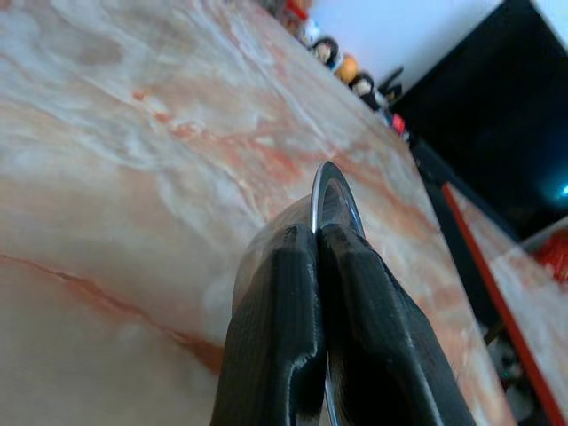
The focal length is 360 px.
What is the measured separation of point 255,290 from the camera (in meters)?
0.068

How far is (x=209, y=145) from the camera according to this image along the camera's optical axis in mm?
298

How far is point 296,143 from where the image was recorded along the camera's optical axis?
16.61 inches

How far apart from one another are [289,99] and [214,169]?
25.9cm

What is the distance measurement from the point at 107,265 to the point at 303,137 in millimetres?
318

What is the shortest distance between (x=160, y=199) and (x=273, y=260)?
174 mm

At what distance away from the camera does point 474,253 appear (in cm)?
72.8

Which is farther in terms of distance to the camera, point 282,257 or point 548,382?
point 548,382

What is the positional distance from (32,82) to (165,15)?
0.238 metres

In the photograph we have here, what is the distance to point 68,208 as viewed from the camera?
0.181 m

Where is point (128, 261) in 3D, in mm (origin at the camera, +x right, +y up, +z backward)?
(-82, -24, -185)

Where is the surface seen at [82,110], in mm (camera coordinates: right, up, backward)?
(-132, 67, -229)

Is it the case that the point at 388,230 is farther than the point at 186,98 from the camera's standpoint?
Yes

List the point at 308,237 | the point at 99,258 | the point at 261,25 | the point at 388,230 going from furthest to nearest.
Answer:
the point at 261,25
the point at 388,230
the point at 99,258
the point at 308,237

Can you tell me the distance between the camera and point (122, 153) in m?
0.230

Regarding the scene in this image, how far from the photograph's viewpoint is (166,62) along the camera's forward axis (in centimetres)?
33.8

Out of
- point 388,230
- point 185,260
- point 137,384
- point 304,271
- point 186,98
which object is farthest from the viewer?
point 388,230

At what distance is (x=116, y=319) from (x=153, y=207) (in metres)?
0.077

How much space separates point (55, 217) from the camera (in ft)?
0.570

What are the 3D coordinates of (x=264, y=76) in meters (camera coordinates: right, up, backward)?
(-0.032, 0.190, -0.494)

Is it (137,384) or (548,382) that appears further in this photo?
(548,382)

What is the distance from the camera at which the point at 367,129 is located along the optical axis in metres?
0.698
